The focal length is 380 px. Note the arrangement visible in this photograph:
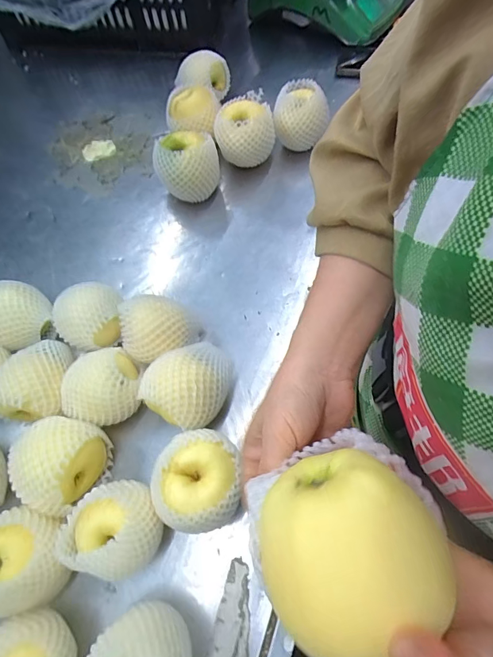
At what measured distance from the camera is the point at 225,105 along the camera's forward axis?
598 mm

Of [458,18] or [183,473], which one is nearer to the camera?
[458,18]

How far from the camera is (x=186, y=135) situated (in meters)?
0.563

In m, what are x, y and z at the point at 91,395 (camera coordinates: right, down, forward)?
(-0.168, 0.073, 0.410)

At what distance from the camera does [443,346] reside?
18.1cm

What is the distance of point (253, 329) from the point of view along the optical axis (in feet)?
1.708

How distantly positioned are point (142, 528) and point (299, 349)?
23.7cm

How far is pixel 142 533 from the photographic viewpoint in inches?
13.89

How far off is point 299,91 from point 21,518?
0.679 metres

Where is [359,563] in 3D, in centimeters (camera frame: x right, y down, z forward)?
(4.3, 8.8, 14.3)

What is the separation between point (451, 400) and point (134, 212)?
565 millimetres

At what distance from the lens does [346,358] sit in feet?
0.889

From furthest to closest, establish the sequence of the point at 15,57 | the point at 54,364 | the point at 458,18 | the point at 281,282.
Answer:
1. the point at 15,57
2. the point at 281,282
3. the point at 54,364
4. the point at 458,18

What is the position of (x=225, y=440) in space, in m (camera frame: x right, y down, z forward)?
(-0.021, 0.114, 0.384)

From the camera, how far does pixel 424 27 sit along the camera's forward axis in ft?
0.603

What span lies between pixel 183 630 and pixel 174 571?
0.069 meters

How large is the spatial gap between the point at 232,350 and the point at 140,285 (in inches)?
6.82

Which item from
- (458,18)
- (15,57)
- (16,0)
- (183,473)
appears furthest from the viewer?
(15,57)

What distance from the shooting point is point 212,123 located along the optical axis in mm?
621

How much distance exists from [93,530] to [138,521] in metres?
0.041

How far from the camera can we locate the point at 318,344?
26.3 centimetres

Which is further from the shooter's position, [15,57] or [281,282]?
[15,57]

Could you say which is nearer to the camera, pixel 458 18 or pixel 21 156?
pixel 458 18
